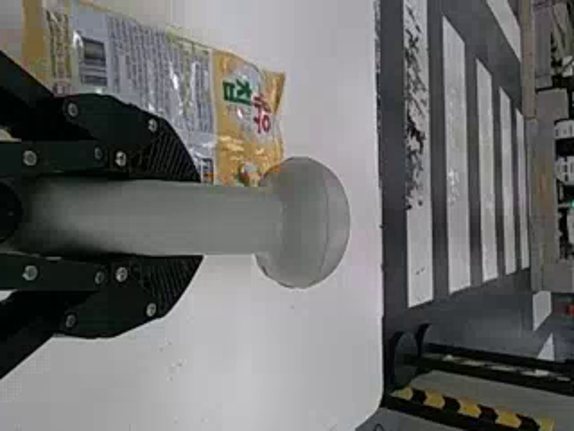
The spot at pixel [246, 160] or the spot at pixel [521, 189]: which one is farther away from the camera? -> the spot at pixel [521, 189]
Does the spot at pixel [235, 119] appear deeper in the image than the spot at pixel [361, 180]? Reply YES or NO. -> NO
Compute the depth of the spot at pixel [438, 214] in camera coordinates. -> about 2823 millimetres
